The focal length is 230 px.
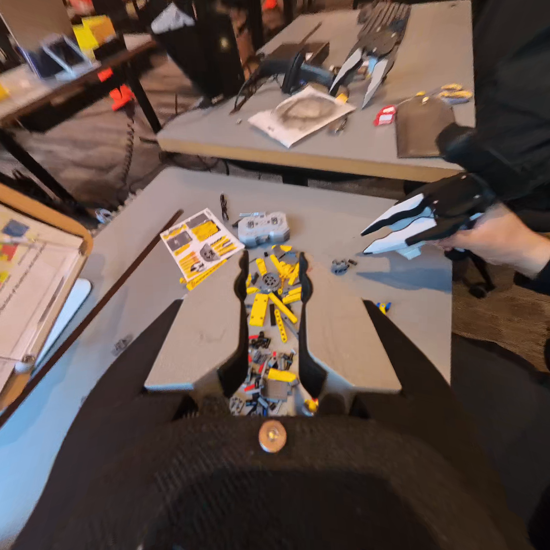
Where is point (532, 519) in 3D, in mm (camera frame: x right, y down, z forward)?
(320, 304, 287)

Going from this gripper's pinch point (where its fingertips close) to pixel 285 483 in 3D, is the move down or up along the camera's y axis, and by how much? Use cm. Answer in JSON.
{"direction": "down", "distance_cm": 5.4}

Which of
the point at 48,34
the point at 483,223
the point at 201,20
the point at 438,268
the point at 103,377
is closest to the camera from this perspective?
the point at 103,377

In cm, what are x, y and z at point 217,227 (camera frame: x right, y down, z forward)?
(-13.1, -10.7, 52.6)

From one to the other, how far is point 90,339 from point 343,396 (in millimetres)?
496

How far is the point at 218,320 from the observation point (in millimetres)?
84

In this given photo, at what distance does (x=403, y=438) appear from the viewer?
51 mm

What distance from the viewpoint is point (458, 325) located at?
3.250ft

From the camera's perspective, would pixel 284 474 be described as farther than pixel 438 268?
No

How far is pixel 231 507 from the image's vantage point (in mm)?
41

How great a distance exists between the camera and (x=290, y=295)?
1.313 ft

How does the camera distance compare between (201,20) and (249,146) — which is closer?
(249,146)

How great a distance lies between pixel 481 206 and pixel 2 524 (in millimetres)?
697

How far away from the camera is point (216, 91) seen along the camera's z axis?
687 millimetres

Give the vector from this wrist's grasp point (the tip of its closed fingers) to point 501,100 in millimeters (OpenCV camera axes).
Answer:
(627, -469, 486)

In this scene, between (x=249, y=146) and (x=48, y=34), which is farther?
(x=48, y=34)

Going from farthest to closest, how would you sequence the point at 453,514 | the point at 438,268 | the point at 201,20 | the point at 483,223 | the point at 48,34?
1. the point at 48,34
2. the point at 201,20
3. the point at 438,268
4. the point at 483,223
5. the point at 453,514

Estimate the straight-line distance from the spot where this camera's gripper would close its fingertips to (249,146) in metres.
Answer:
0.493

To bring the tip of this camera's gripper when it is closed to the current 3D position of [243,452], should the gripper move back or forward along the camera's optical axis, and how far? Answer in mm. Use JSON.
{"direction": "back", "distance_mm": 105}

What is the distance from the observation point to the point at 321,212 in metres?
0.513

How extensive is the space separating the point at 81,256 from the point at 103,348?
0.173 m

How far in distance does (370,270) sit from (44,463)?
56.1 centimetres

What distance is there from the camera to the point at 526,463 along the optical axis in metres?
0.314

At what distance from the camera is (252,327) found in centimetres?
38.4

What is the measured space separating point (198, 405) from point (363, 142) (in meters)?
0.580

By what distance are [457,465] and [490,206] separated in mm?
338

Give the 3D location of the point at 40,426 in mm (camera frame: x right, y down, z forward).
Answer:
(-346, 223, 340)
